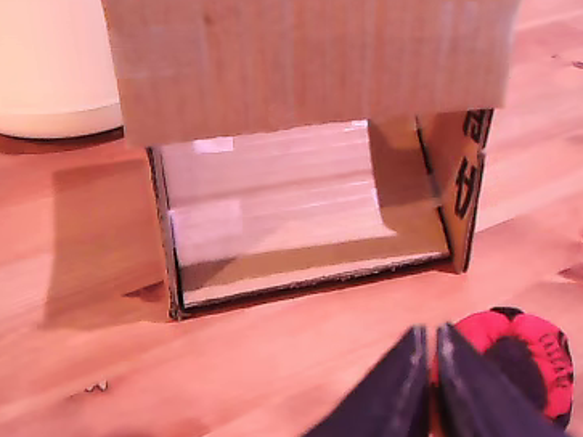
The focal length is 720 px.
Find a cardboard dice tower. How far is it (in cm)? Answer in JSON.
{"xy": [309, 16], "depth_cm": 24.1}
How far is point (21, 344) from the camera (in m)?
0.324
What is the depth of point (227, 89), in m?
0.249
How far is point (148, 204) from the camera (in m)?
0.401
